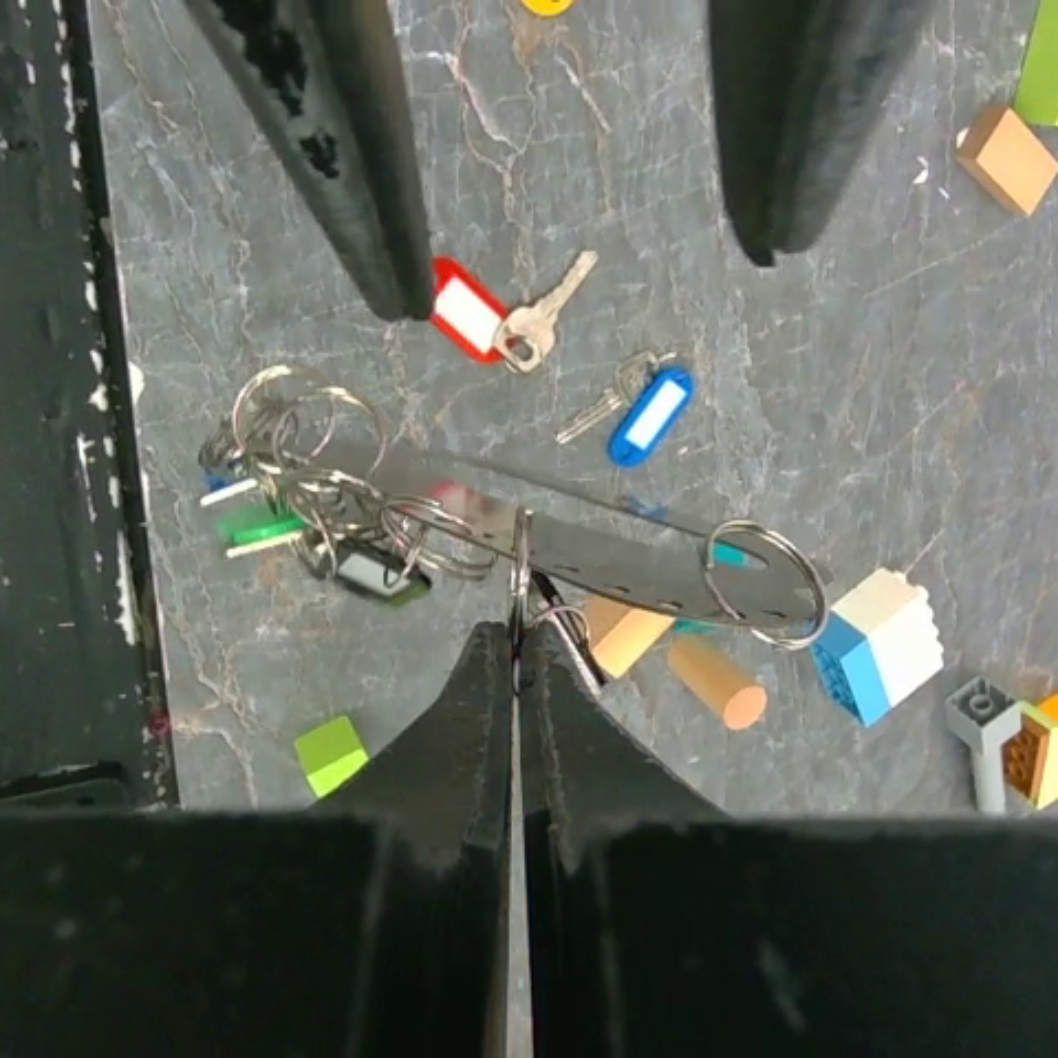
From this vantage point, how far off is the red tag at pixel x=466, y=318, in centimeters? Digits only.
34.7
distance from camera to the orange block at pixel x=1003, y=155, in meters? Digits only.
0.413
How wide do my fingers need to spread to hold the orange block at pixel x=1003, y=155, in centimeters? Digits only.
3.0
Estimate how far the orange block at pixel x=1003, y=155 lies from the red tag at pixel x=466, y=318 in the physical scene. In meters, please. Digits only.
0.254
